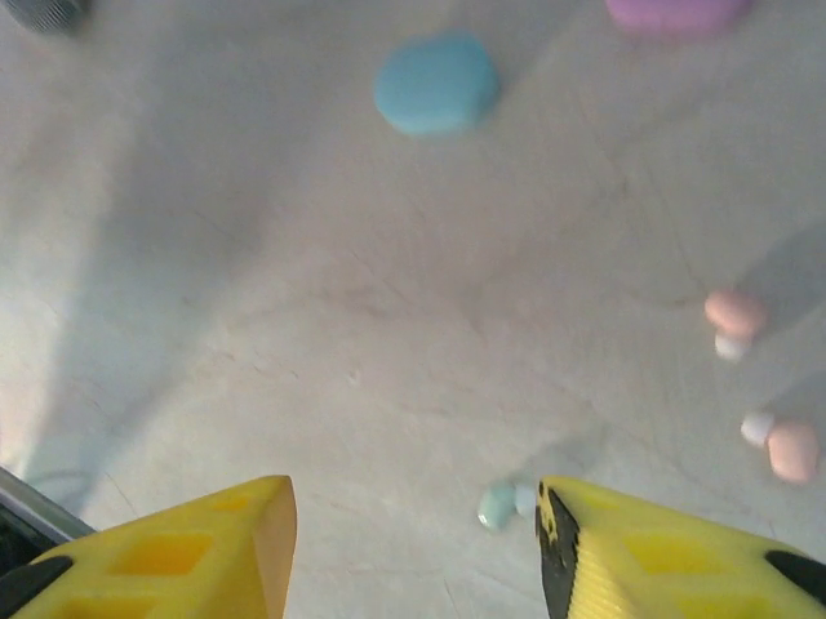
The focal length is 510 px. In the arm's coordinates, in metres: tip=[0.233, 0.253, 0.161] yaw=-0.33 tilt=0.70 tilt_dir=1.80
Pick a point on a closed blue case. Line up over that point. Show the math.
Closed blue case: at (435, 84)
Going straight down, the gripper lands at: (551, 424)
Gap right in the picture ≈ -0.041 m
Gap up in the picture ≈ 0.157 m
Picture right, in the arm's axes = (cos(yaw), sin(yaw)) = (cos(-0.33), sin(-0.33)) = (0.946, -0.324)
Picture up, in the arm's axes = (-sin(yaw), cos(yaw)) = (0.324, 0.946)
Move = gap right × picture right + gap up × picture up = -0.041 × (0.946, -0.324) + 0.157 × (0.324, 0.946) = (0.012, 0.162) m
New position = tip + move = (0.233, 0.253) + (0.012, 0.162) = (0.245, 0.415) m
Length of the move = √(0.012² + 0.162²) = 0.162 m
Lined up already (within 0.02 m)? 0.162 ≥ 0.02, so no
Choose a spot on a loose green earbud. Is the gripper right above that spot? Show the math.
Loose green earbud: at (500, 504)
Going straight down, the gripper lands at: (551, 424)
Gap right in the picture ≈ -0.025 m
Gap up in the picture ≈ -0.038 m
Picture right, in the arm's axes = (cos(yaw), sin(yaw)) = (cos(-0.33), sin(-0.33)) = (0.946, -0.324)
Picture up, in the arm's axes = (-sin(yaw), cos(yaw)) = (0.324, 0.946)
Move = gap right × picture right + gap up × picture up = -0.025 × (0.946, -0.324) + (-0.038) × (0.324, 0.946) = (-0.036, -0.028) m
New position = tip + move = (0.233, 0.253) + (-0.036, -0.028) = (0.197, 0.225) m
Length of the move = √((-0.036)² + (-0.028)²) = 0.046 m
Lined up (within 0.02 m)? 0.046 ≥ 0.02, so no
